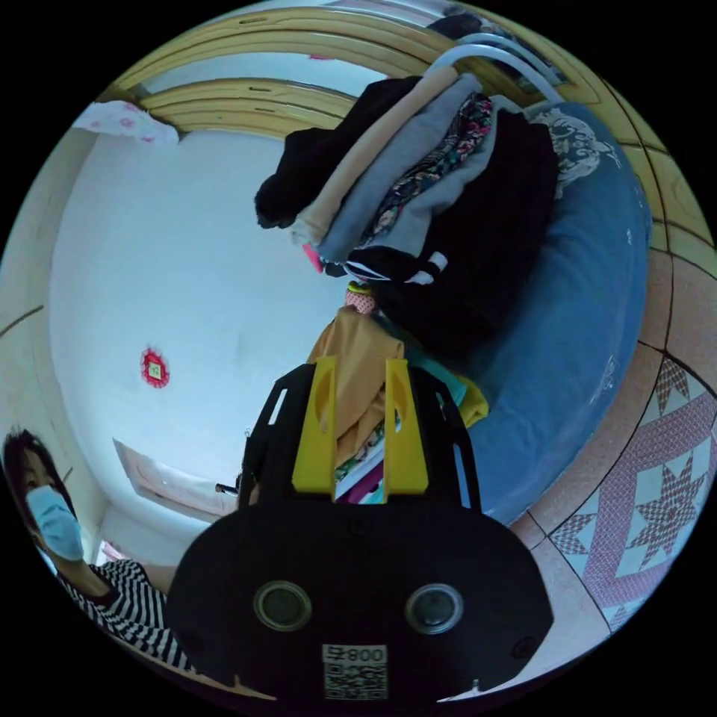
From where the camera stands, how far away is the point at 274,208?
0.150 m

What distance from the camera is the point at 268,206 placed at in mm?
149
